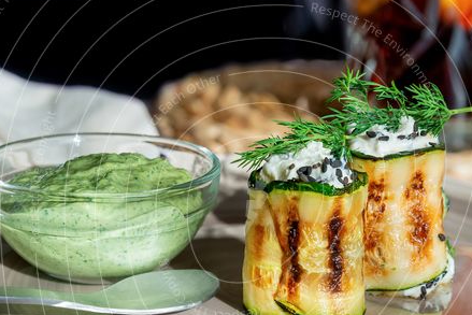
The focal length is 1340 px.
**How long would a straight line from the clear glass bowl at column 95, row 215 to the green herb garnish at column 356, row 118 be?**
10.0 centimeters

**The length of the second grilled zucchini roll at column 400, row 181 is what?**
7.7 centimeters

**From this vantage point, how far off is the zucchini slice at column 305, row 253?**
45.3 centimeters

